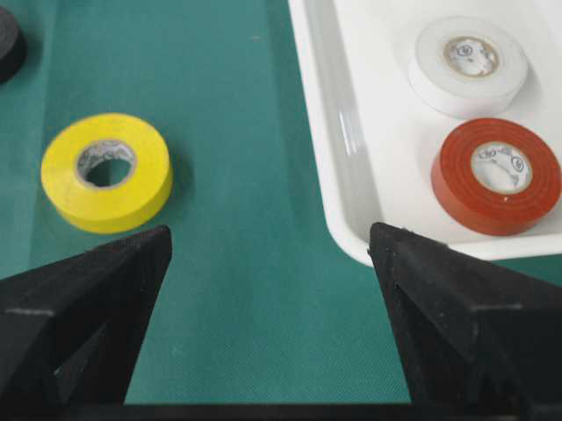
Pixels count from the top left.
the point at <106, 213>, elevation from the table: 0.8 inches.
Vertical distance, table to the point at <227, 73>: 0.0 inches.
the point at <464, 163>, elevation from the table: 0.7 inches.
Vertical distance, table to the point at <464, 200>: 0.8 inches.
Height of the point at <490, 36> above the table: 0.7 inches.
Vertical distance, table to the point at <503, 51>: 0.7 inches.
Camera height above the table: 11.9 inches.
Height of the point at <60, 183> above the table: 0.8 inches.
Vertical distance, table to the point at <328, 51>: 0.0 inches.
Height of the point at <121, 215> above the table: 0.7 inches.
